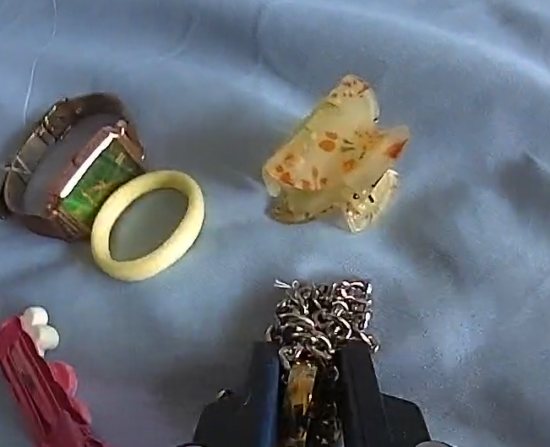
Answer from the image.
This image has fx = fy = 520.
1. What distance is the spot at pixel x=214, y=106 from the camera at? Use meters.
Looks like 0.180 m.
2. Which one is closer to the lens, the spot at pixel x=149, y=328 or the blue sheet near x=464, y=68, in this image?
The spot at pixel x=149, y=328.
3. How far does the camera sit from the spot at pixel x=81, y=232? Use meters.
0.160 m from the camera.
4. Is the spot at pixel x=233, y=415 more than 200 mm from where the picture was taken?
no
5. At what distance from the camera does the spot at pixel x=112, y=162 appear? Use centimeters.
Depth: 16.2 cm.
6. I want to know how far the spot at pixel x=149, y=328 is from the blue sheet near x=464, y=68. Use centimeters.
Somewhere around 12.8 cm.
